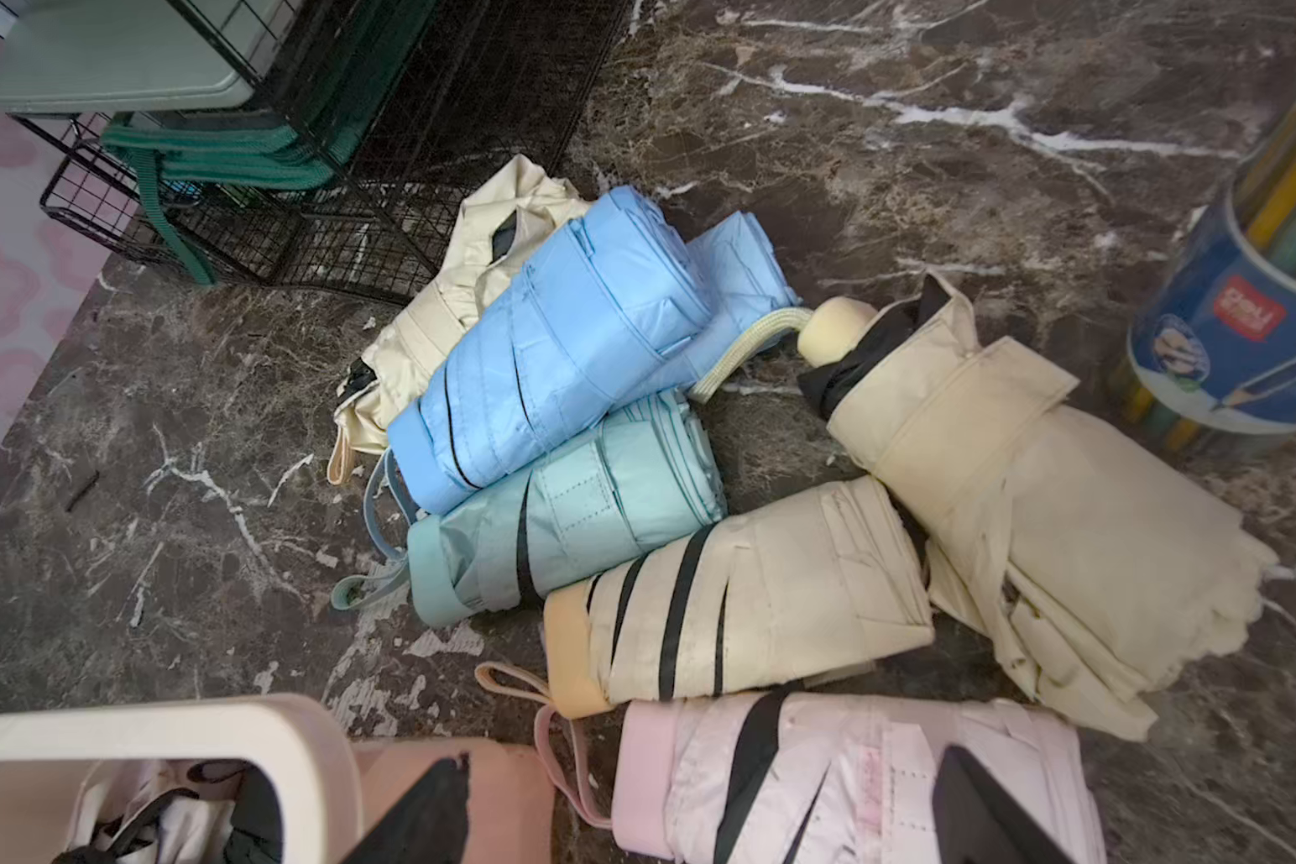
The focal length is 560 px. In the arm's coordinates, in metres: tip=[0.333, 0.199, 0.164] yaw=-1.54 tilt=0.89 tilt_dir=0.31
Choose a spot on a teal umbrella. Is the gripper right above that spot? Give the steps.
Teal umbrella: pixel (569, 504)
Going straight down, the gripper lands at: (789, 757)
Error right in the image ~ -0.089 m
Error up in the image ~ 0.092 m
Image right, in the arm's axes = (cos(yaw), sin(yaw)) = (cos(-1.54), sin(-1.54)) = (0.031, -1.000)
Image up, in the arm's axes = (-sin(yaw), cos(yaw)) = (1.000, 0.031)
Move = error right * image right + error up * image up = -0.089 * (0.031, -1.000) + 0.092 * (1.000, 0.031) = (0.089, 0.092) m
Target = tip + move = (0.333, 0.199) + (0.089, 0.092) = (0.422, 0.291) m
Length of the move = sqrt(0.089**2 + 0.092**2) = 0.128 m
Lined up (within 0.02 m)? 0.128 >= 0.02, so no
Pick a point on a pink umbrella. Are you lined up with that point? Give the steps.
Pink umbrella: pixel (875, 802)
Going straight down, the gripper lands at: (789, 757)
Error right in the image ~ 0.027 m
Error up in the image ~ -0.011 m
Image right, in the arm's axes = (cos(yaw), sin(yaw)) = (cos(-1.54), sin(-1.54)) = (0.031, -1.000)
Image up, in the arm's axes = (-sin(yaw), cos(yaw)) = (1.000, 0.031)
Move = error right * image right + error up * image up = 0.027 * (0.031, -1.000) + (-0.011) * (1.000, 0.031) = (-0.010, -0.027) m
Target = tip + move = (0.333, 0.199) + (-0.010, -0.027) = (0.323, 0.172) m
Length of the move = sqrt((-0.010)**2 + (-0.027)**2) = 0.029 m
Lined up (within 0.02 m)? 0.029 >= 0.02, so no
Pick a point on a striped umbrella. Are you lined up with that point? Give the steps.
Striped umbrella: pixel (741, 592)
Going straight down, the gripper lands at: (789, 757)
Error right in the image ~ -0.013 m
Error up in the image ~ 0.051 m
Image right, in the arm's axes = (cos(yaw), sin(yaw)) = (cos(-1.54), sin(-1.54)) = (0.031, -1.000)
Image up, in the arm's axes = (-sin(yaw), cos(yaw)) = (1.000, 0.031)
Move = error right * image right + error up * image up = -0.013 * (0.031, -1.000) + 0.051 * (1.000, 0.031) = (0.051, 0.015) m
Target = tip + move = (0.333, 0.199) + (0.051, 0.015) = (0.384, 0.214) m
Length of the move = sqrt(0.051**2 + 0.015**2) = 0.053 m
Lined up (within 0.02 m)? 0.053 >= 0.02, so no
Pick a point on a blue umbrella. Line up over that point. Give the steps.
Blue umbrella: pixel (569, 348)
Going straight down, the gripper lands at: (789, 757)
Error right in the image ~ -0.076 m
Error up in the image ~ 0.142 m
Image right, in the arm's axes = (cos(yaw), sin(yaw)) = (cos(-1.54), sin(-1.54)) = (0.031, -1.000)
Image up, in the arm's axes = (-sin(yaw), cos(yaw)) = (1.000, 0.031)
Move = error right * image right + error up * image up = -0.076 * (0.031, -1.000) + 0.142 * (1.000, 0.031) = (0.140, 0.080) m
Target = tip + move = (0.333, 0.199) + (0.140, 0.080) = (0.473, 0.279) m
Length of the move = sqrt(0.140**2 + 0.080**2) = 0.161 m
Lined up already (within 0.02 m)? 0.161 >= 0.02, so no
